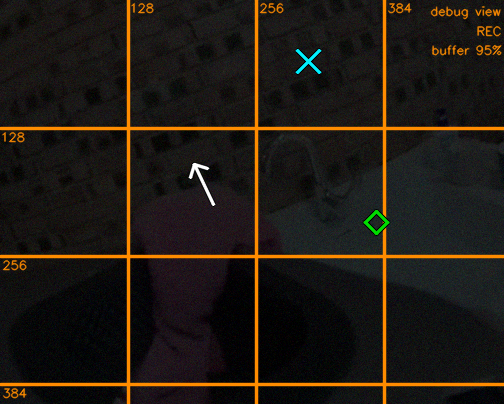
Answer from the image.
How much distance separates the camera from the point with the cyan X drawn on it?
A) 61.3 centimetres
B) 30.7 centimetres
A
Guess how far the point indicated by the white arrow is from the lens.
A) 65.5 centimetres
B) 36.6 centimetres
A
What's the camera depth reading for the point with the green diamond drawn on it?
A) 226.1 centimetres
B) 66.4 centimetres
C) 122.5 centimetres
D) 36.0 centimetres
B
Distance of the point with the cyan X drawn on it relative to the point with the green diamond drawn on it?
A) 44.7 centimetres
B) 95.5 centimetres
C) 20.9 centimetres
A
